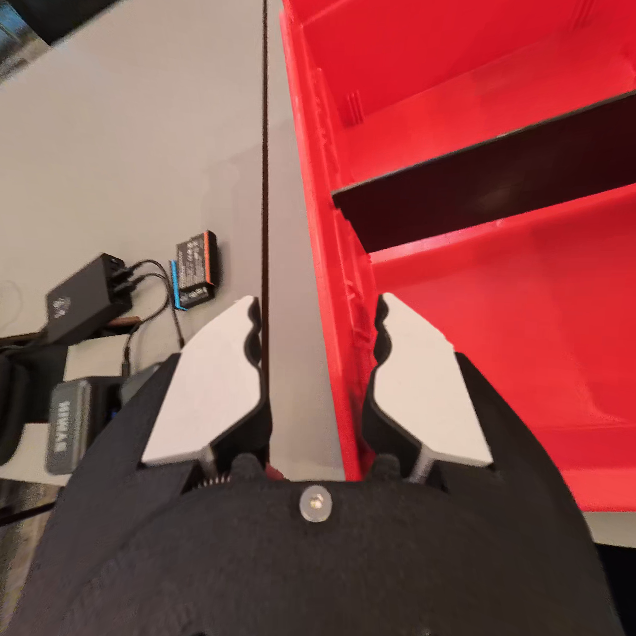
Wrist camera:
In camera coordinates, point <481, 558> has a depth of 4 centimetres.
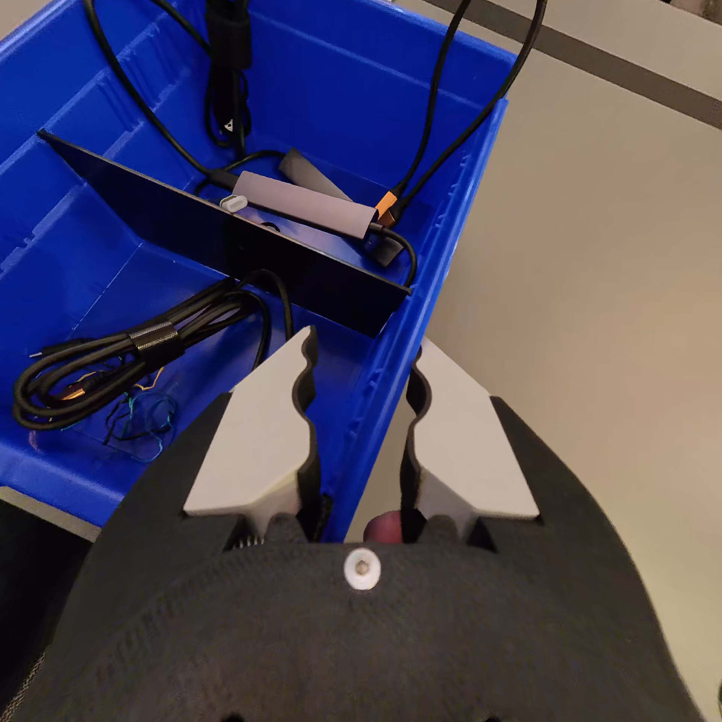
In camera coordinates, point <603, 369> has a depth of 23 centimetres.
